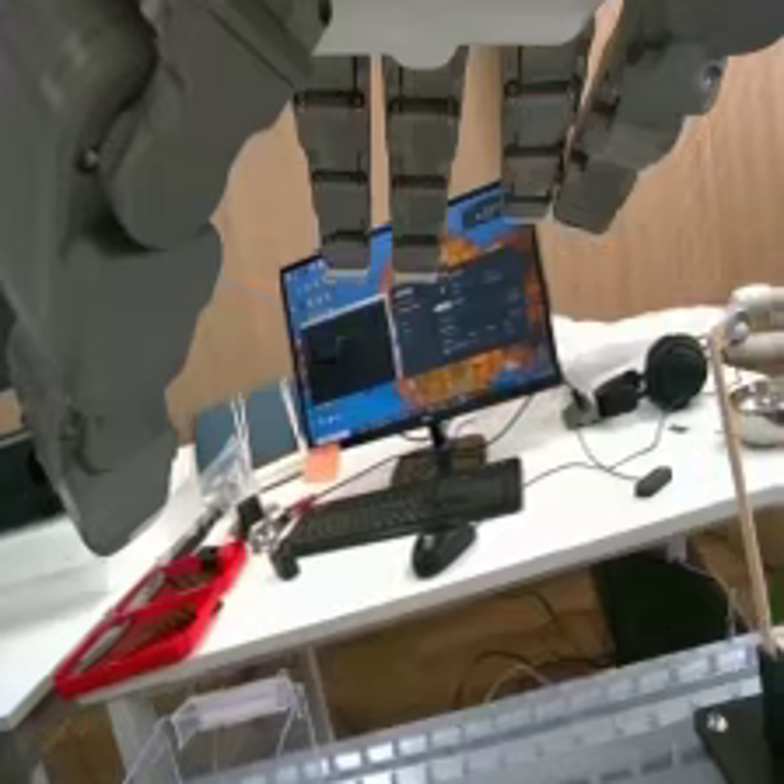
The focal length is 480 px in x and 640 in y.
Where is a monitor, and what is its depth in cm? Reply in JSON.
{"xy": [372, 358], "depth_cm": 101.4}
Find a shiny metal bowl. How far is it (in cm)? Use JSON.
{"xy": [757, 404], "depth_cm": 68.0}
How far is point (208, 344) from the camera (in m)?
2.745
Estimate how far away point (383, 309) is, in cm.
100.5
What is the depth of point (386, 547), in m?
0.772
